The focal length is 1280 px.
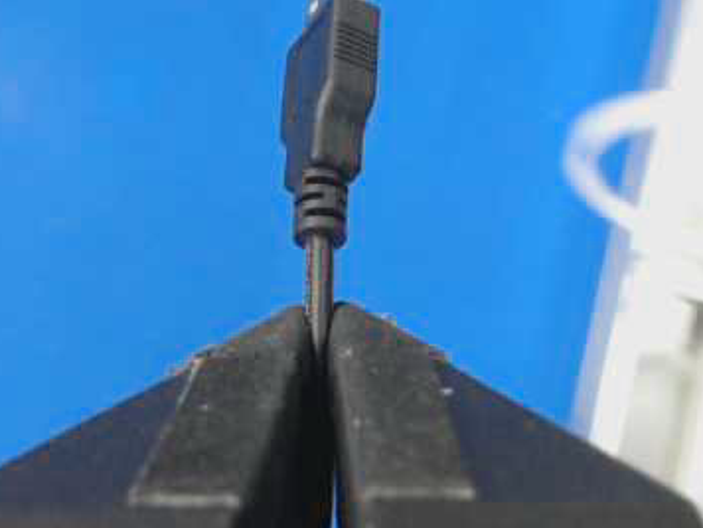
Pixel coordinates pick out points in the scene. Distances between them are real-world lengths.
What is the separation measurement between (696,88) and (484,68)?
5.1 centimetres

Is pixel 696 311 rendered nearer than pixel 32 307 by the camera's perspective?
Yes

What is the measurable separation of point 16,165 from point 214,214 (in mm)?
43

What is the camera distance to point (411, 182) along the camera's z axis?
10.88 inches

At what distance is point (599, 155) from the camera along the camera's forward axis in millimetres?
281

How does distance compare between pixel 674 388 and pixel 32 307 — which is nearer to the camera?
pixel 674 388

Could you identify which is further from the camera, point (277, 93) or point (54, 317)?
point (277, 93)

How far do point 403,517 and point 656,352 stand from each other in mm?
160

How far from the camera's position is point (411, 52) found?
0.954ft

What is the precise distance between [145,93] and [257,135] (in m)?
0.027

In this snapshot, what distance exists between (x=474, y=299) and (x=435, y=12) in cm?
7.2

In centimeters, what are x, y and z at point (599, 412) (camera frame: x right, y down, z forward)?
(4.5, 2.7, 23.2)

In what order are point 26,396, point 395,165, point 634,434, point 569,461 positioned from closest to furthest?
point 569,461, point 634,434, point 26,396, point 395,165

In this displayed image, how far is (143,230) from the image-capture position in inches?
10.51

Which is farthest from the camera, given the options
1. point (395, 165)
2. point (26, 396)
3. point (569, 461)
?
point (395, 165)

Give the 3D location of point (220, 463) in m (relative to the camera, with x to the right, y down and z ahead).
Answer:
(-0.009, 0.014, 0.091)

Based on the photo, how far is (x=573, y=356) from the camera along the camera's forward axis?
0.261 m

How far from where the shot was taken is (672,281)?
235 mm

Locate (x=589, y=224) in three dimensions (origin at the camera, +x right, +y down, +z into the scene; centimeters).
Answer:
(5.1, -0.8, 27.5)

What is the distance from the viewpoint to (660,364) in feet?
0.756

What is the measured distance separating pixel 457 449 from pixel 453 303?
6.70 inches

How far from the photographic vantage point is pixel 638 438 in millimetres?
225

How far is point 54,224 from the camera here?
266 millimetres
